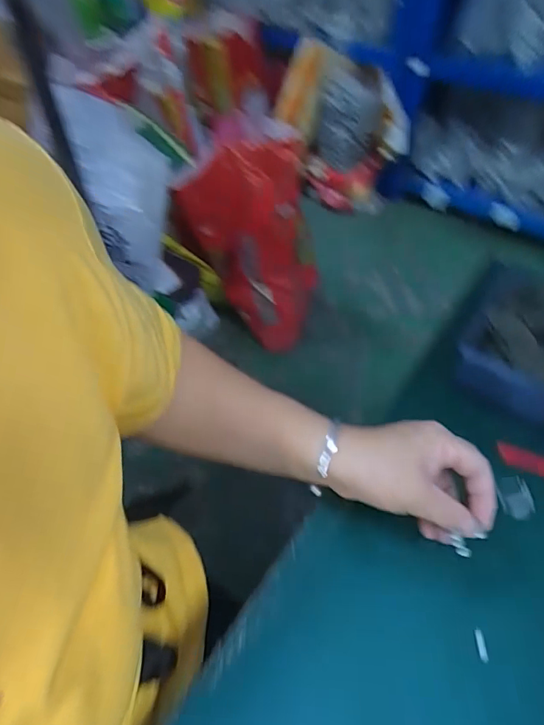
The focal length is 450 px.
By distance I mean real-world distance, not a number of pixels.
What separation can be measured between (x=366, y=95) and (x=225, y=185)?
164.3 cm

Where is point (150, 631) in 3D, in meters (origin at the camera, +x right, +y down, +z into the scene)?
(-0.090, 0.199, 0.330)

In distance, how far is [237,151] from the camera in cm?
118.4

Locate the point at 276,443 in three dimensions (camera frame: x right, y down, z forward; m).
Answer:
(0.003, 0.059, 0.323)

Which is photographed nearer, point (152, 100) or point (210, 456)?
point (210, 456)

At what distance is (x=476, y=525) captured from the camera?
0.30 metres

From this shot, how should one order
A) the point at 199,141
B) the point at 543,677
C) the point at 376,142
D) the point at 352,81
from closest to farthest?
the point at 543,677, the point at 199,141, the point at 376,142, the point at 352,81

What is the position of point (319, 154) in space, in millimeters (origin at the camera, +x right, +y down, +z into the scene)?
(234, -1018, 2185)

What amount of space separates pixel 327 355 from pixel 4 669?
137.0cm

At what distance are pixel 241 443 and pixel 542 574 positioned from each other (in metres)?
0.24

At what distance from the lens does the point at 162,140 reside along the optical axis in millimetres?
1213

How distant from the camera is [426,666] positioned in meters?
0.32

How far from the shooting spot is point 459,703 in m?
0.30

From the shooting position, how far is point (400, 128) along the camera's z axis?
77.46 inches

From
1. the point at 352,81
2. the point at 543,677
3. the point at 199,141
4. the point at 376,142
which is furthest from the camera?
the point at 352,81

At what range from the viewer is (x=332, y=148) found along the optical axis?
213.0 centimetres

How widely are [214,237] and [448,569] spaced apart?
119.5 centimetres

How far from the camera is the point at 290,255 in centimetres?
136.6

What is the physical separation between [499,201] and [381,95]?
1.01m

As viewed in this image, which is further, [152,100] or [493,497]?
[152,100]

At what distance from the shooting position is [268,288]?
1428 mm

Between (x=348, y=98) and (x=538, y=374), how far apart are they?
2600 mm

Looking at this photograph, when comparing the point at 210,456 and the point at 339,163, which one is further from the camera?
the point at 339,163
